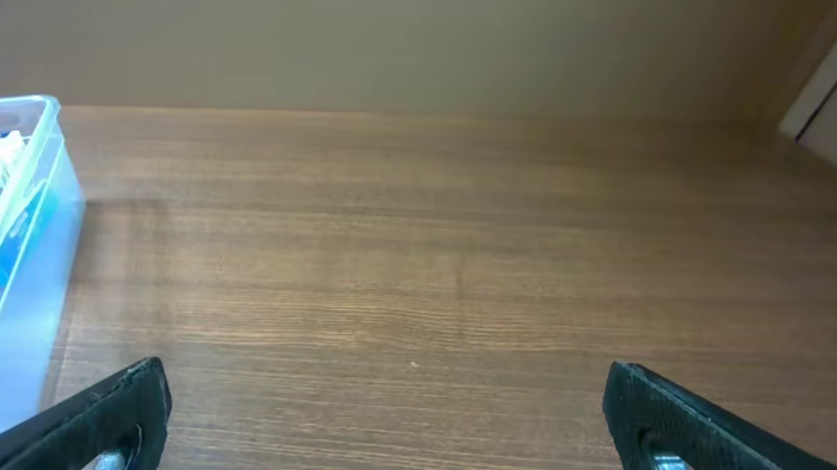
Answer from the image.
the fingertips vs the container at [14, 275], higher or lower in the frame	Lower.
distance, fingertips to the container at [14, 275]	10.6 inches.
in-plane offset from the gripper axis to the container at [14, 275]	8.6 inches to the left; 2.6 inches down.
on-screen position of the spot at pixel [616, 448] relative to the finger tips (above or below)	Below.
